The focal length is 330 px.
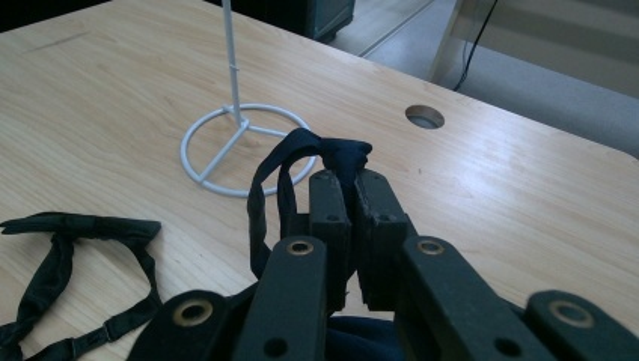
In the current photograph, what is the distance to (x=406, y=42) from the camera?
202.1cm

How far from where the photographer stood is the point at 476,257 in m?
0.273

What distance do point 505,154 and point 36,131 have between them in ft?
1.621

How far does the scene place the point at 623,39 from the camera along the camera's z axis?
1.112 metres

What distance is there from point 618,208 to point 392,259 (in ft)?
1.237

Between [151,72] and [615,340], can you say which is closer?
[615,340]

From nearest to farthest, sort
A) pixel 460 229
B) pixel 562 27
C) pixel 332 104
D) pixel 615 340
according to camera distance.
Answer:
pixel 615 340, pixel 460 229, pixel 332 104, pixel 562 27

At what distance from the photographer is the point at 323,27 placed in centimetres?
174.7

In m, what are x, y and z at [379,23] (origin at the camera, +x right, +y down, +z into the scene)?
(0.410, -1.063, 2.187)

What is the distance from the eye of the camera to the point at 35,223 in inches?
8.93

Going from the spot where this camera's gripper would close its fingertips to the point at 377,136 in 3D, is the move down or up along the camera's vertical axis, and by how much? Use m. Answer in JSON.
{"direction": "up", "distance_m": 0.059}

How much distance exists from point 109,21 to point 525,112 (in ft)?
5.795

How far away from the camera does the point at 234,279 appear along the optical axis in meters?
0.243

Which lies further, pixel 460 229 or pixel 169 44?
pixel 169 44

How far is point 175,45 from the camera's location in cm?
45.9

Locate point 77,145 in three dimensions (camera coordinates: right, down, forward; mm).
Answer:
(-234, -35, 316)

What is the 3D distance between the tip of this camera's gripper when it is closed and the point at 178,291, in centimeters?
17.7

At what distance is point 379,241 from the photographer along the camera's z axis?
0.078 m

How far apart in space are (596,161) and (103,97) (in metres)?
0.570

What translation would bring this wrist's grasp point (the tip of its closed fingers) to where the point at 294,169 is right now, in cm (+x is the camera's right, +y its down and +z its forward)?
(-3.2, -2.0, 20.8)

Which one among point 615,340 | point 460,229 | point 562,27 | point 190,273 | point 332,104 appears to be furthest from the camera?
point 562,27

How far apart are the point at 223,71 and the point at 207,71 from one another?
0.021 m

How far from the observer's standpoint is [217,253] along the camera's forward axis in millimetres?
254

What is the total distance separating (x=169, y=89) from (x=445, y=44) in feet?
4.486

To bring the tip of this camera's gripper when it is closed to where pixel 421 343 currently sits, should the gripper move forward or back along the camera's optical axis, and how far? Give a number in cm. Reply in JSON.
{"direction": "back", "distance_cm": 4.5}

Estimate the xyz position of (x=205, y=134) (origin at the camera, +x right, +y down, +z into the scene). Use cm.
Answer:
(-11.7, -4.9, 34.2)
